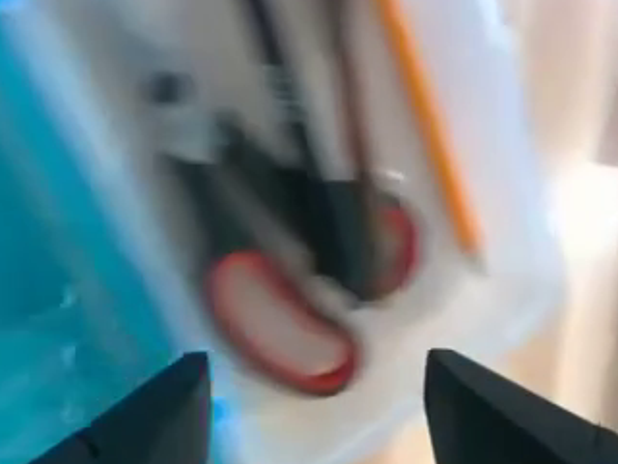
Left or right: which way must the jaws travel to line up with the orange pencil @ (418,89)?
right
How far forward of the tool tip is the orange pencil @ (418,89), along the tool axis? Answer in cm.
13.5 cm
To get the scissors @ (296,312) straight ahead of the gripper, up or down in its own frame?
down
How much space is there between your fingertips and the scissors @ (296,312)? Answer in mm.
111 mm
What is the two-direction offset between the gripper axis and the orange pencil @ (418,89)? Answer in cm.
right by 3.9 cm, up by 4.1 cm
